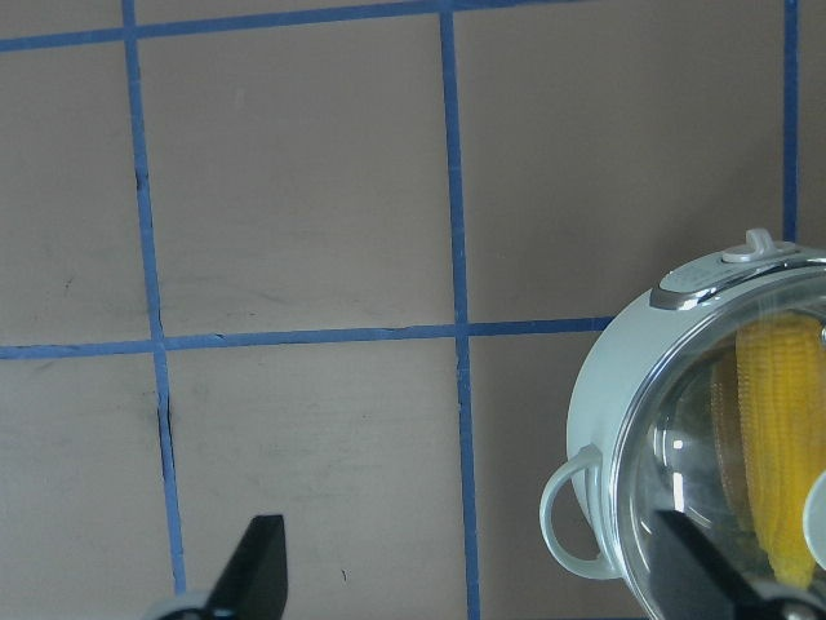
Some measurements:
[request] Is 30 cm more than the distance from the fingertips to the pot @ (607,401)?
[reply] Yes
